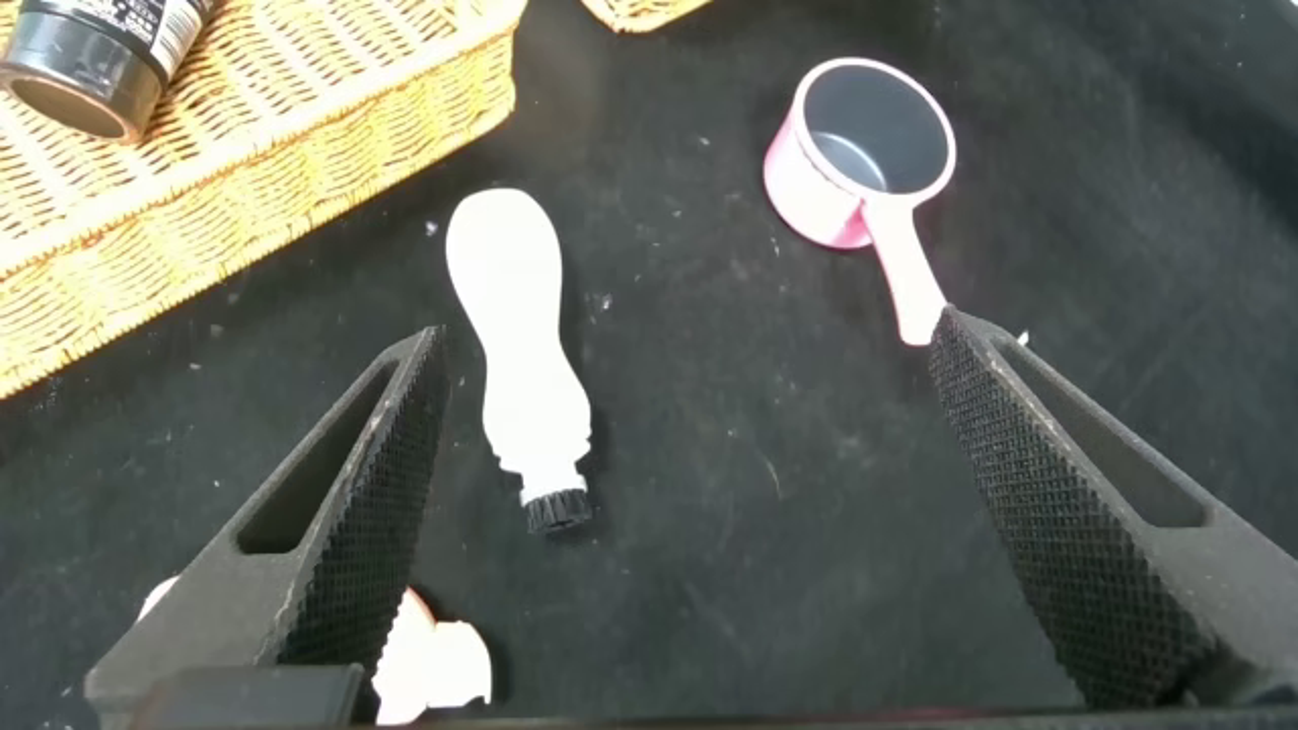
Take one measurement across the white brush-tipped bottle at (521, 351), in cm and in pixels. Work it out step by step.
Actual span ≈ 14.6 cm
Edges: (492, 191), (555, 528)
Span in pixels = √((555 − 492)² + (528 − 191)²) = 343 px
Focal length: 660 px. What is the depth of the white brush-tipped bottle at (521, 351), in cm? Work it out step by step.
Depth = focal length × actual span / span in pixels = 660 × 14.6 / 343 = 28.1 cm
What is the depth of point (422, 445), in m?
0.106
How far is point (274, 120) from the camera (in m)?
0.247
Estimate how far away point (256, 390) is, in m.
0.272
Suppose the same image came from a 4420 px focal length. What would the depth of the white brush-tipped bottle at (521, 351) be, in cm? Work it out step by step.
Depth = focal length × actual span / span in pixels = 4420 × 14.6 / 343 = 188.1 cm
